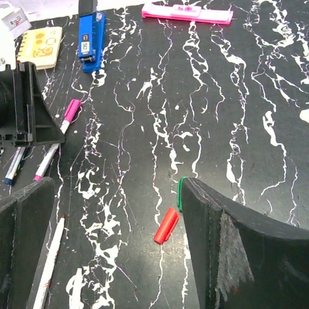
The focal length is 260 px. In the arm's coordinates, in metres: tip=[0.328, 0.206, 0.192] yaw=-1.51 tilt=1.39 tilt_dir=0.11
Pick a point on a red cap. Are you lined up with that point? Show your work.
Red cap: at (166, 225)
Where the gripper would land if lowered straight down: (156, 237)
Gap right in the picture: about 0.013 m
Gap up in the picture: about 0.013 m
Picture right, in the arm's axes = (cos(yaw), sin(yaw)) = (cos(-1.51), sin(-1.51)) = (0.061, -0.998)
Picture up, in the arm's axes = (-sin(yaw), cos(yaw)) = (0.998, 0.061)
Move = gap right * picture right + gap up * picture up = 0.013 * (0.061, -0.998) + 0.013 * (0.998, 0.061) = (0.014, -0.012) m
Goal = tip + move = (0.328, 0.206) + (0.014, -0.012) = (0.342, 0.194) m
Length of the move = sqrt(0.014^2 + (-0.012)^2) = 0.018 m
Lined up (within 0.02 m)? 0.018 < 0.02, so yes
